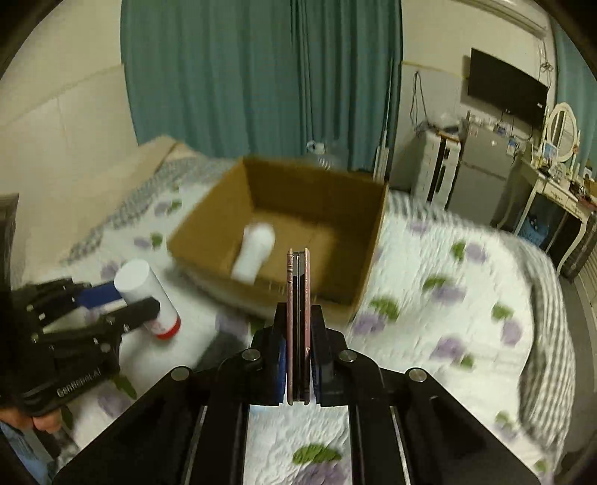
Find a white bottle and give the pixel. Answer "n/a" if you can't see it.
(254, 254)

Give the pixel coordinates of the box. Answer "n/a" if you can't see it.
(358, 257)

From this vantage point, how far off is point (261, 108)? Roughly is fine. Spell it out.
One hundred forty-nine centimetres

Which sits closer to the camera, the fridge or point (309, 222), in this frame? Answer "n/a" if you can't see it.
Point (309, 222)

